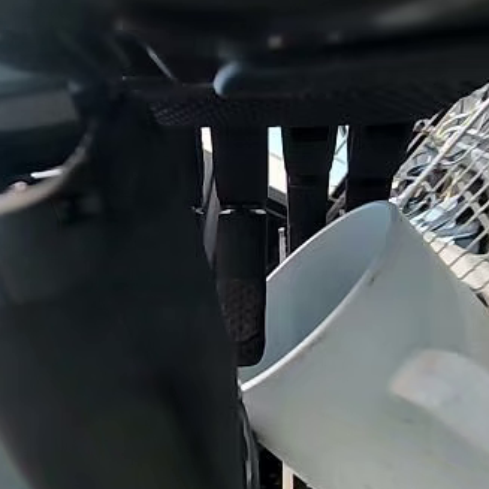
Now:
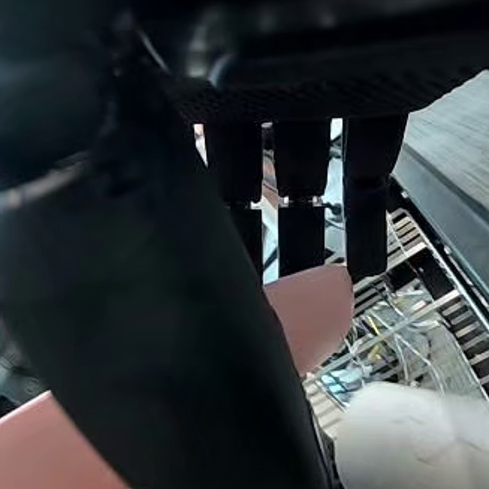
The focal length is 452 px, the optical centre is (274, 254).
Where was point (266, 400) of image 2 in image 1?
on the gripper
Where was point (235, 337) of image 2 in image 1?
on the gripper
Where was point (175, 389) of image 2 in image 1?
on the gripper
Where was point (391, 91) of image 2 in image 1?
on the gripper
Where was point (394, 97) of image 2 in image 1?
on the gripper
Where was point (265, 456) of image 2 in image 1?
on the gripper
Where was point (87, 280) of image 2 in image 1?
on the gripper
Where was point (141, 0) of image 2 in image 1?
on the gripper
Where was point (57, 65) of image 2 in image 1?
on the gripper
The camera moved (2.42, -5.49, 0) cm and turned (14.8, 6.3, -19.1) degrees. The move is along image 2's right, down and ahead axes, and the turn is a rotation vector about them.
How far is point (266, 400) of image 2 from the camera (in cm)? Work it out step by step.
Match in image 1: it moves with the camera, so can't triangulate
Estimated depth ≈ 6.2 cm
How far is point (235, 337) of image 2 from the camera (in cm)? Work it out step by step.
Match in image 1: it moves with the camera, so can't triangulate
Estimated depth ≈ 5.7 cm
